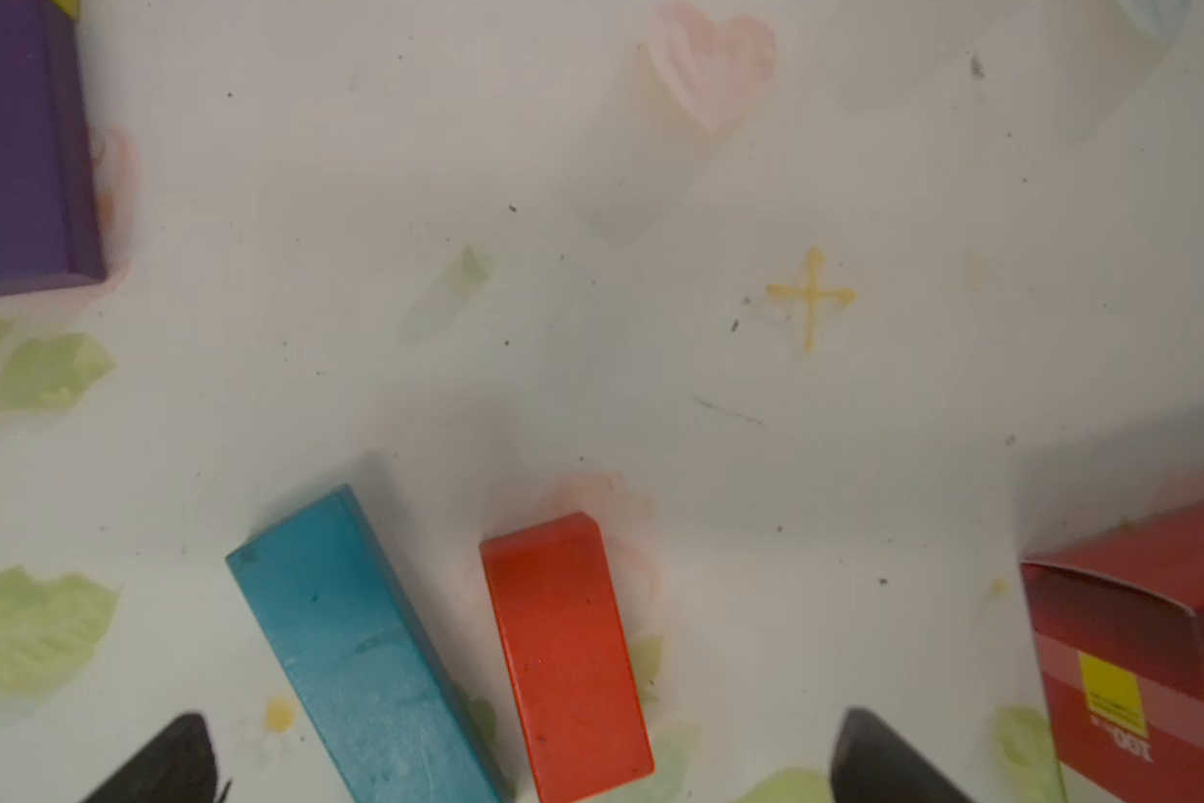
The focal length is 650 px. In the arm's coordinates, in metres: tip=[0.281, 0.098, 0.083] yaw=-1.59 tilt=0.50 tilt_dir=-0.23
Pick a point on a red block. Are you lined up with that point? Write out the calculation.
Red block: at (549, 570)
Spot straight below the gripper: (498, 594)
Error right in the image ~ 0.012 m
Error up in the image ~ 0.005 m
Image right, in the arm's axes = (cos(yaw), sin(yaw)) = (cos(-1.59), sin(-1.59)) = (-0.019, -1.000)
Image up, in the arm's axes = (-sin(yaw), cos(yaw)) = (1.000, -0.019)
Move = error right * image right + error up * image up = 0.012 * (-0.019, -1.000) + 0.005 * (1.000, -0.019) = (0.005, -0.012) m
New position = tip + move = (0.281, 0.098) + (0.005, -0.012) = (0.286, 0.086) m
Distance to move = sqrt(0.005**2 + (-0.012)**2) = 0.013 m
Lined up (within 0.02 m)? 0.013 < 0.02, so yes
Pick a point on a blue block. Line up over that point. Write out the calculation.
Blue block: at (316, 578)
Spot straight below the gripper: (498, 594)
Error right in the image ~ -0.042 m
Error up in the image ~ 0.005 m
Image right, in the arm's axes = (cos(yaw), sin(yaw)) = (cos(-1.59), sin(-1.59)) = (-0.019, -1.000)
Image up, in the arm's axes = (-sin(yaw), cos(yaw)) = (1.000, -0.019)
Move = error right * image right + error up * image up = -0.042 * (-0.019, -1.000) + 0.005 * (1.000, -0.019) = (0.006, 0.042) m
New position = tip + move = (0.281, 0.098) + (0.006, 0.042) = (0.287, 0.140) m
Distance to move = sqrt(0.006**2 + 0.042**2) = 0.042 m
Lined up before the move (within 0.02 m)? 0.042 >= 0.02, so no
